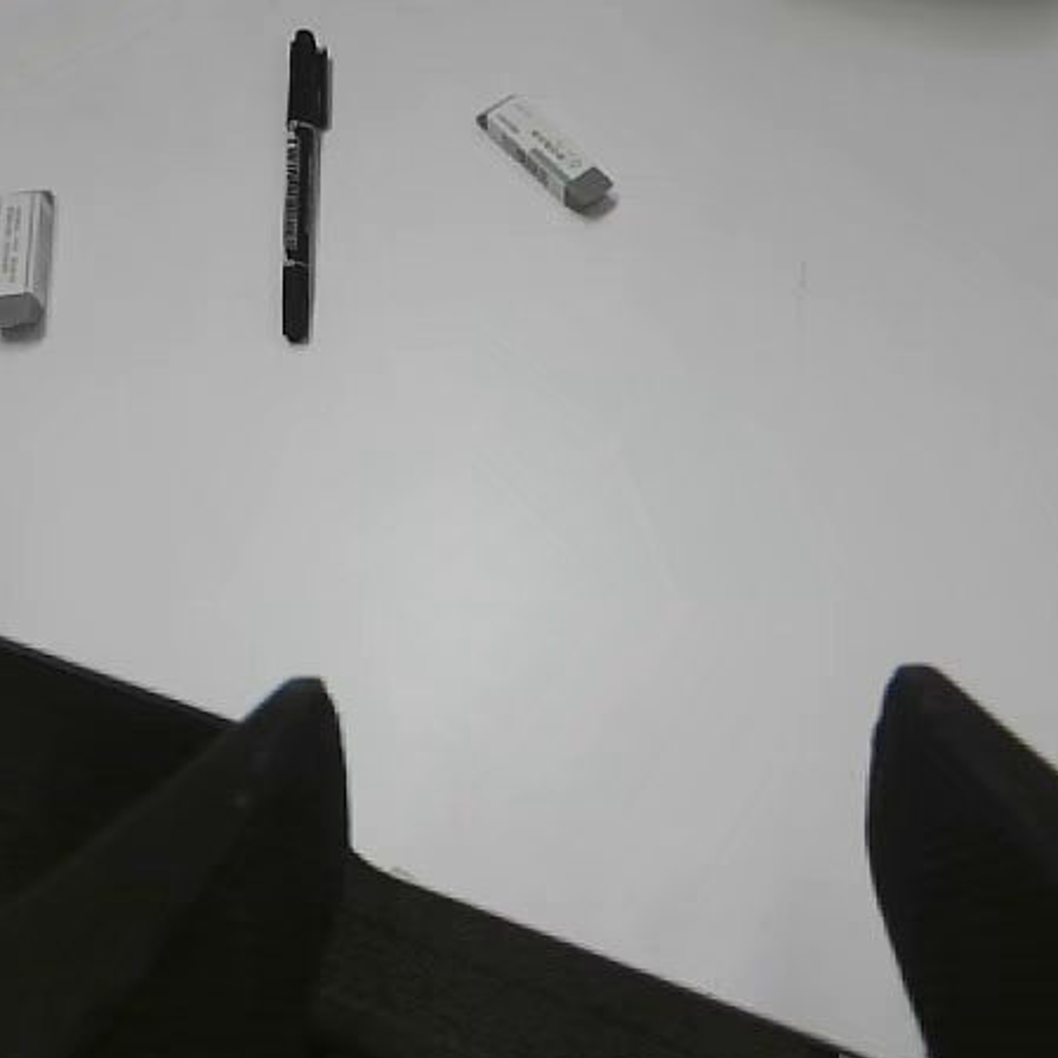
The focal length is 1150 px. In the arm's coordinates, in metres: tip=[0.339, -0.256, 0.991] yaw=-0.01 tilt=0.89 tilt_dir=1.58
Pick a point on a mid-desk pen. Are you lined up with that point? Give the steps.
Mid-desk pen: at (300, 173)
Where the gripper would land if lowered vertically: (630, 972)
Error right in the picture: about -0.113 m
Error up in the picture: about 0.271 m
Picture right, in the arm's axes = (cos(yaw), sin(yaw)) = (cos(-0.01), sin(-0.01)) = (1.000, -0.010)
Picture up, in the arm's axes = (-sin(yaw), cos(yaw)) = (0.010, 1.000)
Move = error right * picture right + error up * picture up = -0.113 * (1.000, -0.010) + 0.271 * (0.010, 1.000) = (-0.110, 0.272) m
New position = tip + move = (0.339, -0.256) + (-0.110, 0.272) = (0.229, 0.016) m
Distance to move = sqrt((-0.110)^2 + 0.272^2) = 0.293 m
Lined up (within 0.02 m)? 0.293 >= 0.02, so no
